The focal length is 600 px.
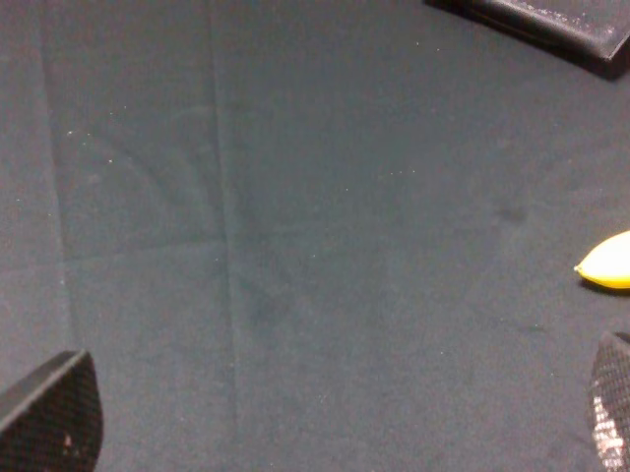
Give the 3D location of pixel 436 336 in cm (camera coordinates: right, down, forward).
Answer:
(7.2, 6.1, 35.2)

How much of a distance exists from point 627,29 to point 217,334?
14.06 inches

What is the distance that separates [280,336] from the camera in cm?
35.3

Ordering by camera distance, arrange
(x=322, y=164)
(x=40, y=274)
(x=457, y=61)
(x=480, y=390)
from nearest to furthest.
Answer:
(x=480, y=390), (x=40, y=274), (x=322, y=164), (x=457, y=61)

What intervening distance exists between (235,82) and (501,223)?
21.8 cm

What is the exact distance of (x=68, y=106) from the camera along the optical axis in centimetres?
43.9

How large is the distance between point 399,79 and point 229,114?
0.424 feet

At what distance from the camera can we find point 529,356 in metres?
0.346

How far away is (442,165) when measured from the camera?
412 mm

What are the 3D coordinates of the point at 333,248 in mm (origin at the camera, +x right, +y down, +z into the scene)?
(12, 10, 381)

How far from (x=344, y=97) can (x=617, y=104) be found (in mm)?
197

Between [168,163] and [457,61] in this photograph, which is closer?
[168,163]

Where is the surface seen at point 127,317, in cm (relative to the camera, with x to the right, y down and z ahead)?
(-11.1, 5.0, 35.9)

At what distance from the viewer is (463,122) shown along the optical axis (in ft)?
1.410

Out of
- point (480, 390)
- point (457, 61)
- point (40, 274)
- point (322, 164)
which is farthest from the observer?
point (457, 61)

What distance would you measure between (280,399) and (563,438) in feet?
0.506

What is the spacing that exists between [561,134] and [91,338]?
33.9 cm

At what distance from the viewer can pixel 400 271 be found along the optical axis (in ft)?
1.223

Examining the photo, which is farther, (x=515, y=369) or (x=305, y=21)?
(x=305, y=21)

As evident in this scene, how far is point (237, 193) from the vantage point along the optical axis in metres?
0.402

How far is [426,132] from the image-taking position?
426mm

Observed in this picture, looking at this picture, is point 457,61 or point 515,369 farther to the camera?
point 457,61

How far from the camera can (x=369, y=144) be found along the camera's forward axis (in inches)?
16.59
